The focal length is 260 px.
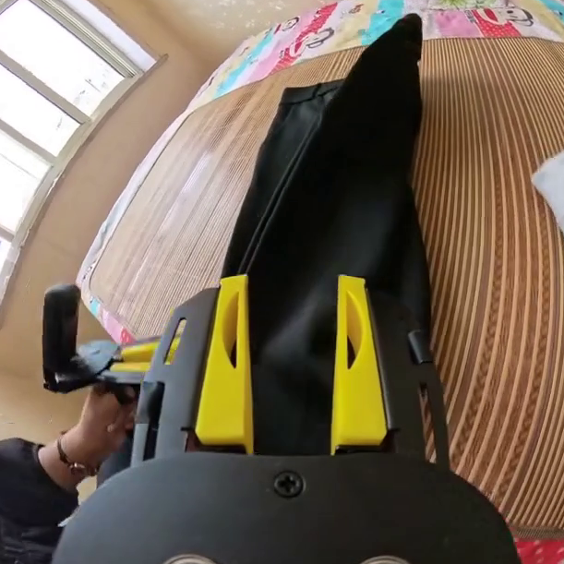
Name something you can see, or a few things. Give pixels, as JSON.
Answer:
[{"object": "cartoon-print patchwork bedsheet", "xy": [362, 21]}]

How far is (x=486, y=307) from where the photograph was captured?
175 mm

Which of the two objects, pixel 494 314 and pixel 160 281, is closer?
pixel 494 314

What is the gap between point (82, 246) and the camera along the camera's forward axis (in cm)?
115.8

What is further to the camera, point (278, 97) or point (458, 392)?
point (278, 97)

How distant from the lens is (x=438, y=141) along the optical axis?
0.861ft

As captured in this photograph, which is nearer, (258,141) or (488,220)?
(488,220)

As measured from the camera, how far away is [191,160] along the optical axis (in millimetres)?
643

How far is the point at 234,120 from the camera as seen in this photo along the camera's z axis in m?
0.605

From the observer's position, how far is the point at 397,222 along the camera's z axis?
0.221 m

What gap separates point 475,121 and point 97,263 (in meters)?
1.024

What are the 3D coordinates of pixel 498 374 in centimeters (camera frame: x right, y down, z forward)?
(16.8, 7.2, 15.0)

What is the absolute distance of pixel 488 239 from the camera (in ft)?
0.633

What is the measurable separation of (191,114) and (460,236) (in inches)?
41.71

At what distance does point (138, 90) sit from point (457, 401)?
1885 millimetres

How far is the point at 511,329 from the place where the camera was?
0.156 m

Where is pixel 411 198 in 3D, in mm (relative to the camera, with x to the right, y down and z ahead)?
(134, -88, 239)

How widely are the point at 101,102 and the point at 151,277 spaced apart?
1.551m
